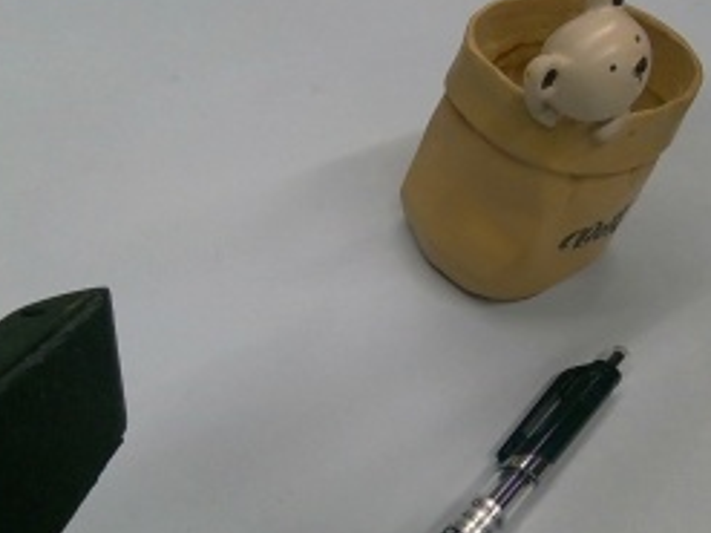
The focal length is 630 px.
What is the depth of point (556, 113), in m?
0.162
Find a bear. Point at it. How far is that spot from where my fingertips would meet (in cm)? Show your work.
Where the fingertips would meet: pixel (439, 341), depth ≈ 11.2 cm
Bear: pixel (591, 61), depth ≈ 14.6 cm
Ahead = object depth - fingertip depth = 14.6 - 11.2 = 3.4 cm
Right of the fingertips ≈ 3.9 cm
Down from the fingertips ≈ -6.4 cm
Total distance = √(ahead² + right² + down²) = √(3.4² + 3.9² + (-6.4)²) = 8.2 cm
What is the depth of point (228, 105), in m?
0.273
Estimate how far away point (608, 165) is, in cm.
17.7
